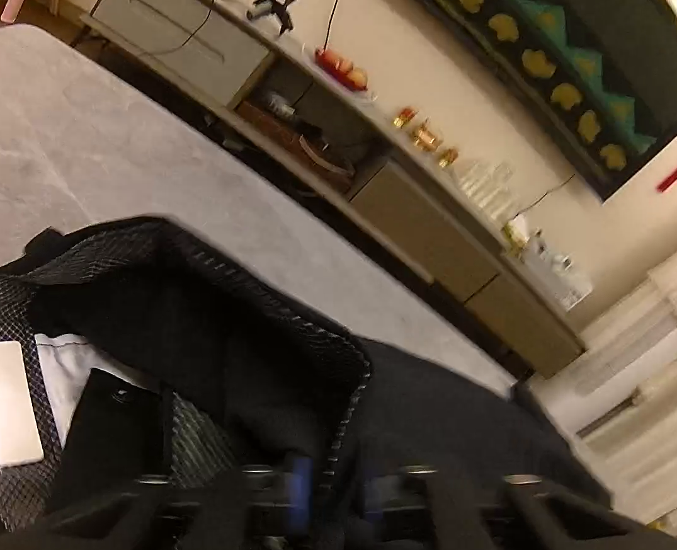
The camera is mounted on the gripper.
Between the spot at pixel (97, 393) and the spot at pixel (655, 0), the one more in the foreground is the spot at pixel (97, 393).
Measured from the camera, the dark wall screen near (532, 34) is 1.51 m away.
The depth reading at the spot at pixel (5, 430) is 0.15 m.
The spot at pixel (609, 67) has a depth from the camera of 1.53 m.
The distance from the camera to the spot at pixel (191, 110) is 1.61 m.
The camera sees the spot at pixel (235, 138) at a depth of 1.66 m.
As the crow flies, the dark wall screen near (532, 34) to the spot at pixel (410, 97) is 0.55 m.
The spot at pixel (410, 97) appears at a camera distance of 1.78 m.
